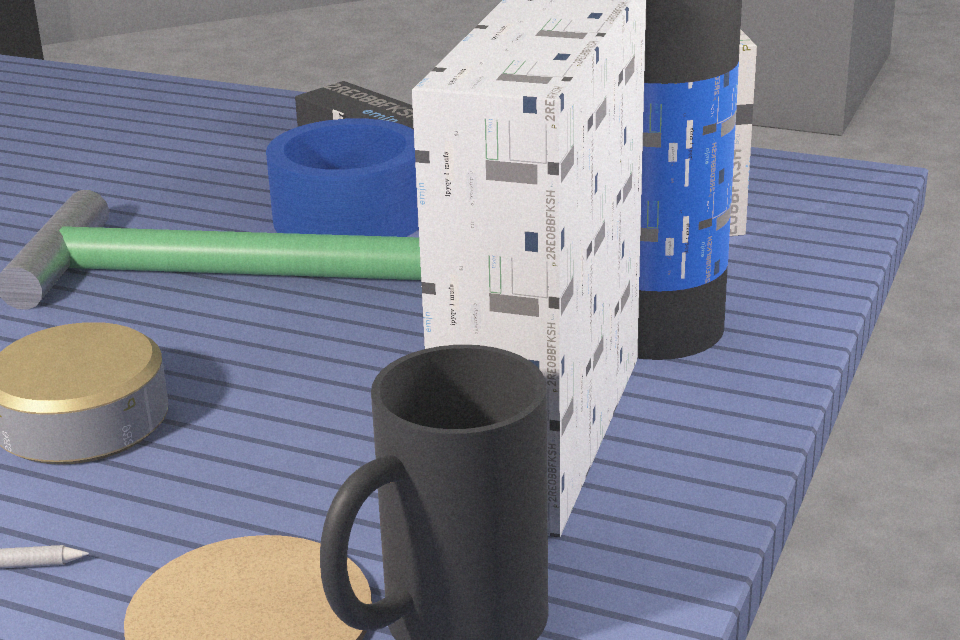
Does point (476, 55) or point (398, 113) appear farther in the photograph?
point (398, 113)

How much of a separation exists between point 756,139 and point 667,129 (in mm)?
2295

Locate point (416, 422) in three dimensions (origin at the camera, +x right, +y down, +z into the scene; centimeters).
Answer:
(-2.5, 4.0, 59.9)

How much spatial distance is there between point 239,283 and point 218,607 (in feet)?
1.00

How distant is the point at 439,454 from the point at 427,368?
59mm

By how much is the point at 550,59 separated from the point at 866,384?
1.62 m

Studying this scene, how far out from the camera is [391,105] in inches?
40.77

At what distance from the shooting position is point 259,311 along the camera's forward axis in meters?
0.85

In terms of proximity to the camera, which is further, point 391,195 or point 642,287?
point 391,195

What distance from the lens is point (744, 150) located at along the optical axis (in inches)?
35.28

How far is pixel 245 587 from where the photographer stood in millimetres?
625

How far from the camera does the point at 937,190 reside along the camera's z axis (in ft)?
8.94

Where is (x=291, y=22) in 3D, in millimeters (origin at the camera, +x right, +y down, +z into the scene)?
(-463, -730, 3740)

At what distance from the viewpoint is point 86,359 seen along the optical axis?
736 millimetres

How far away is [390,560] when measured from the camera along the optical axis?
0.58 metres

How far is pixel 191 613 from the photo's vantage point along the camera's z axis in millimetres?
611

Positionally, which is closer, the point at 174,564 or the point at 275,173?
the point at 174,564
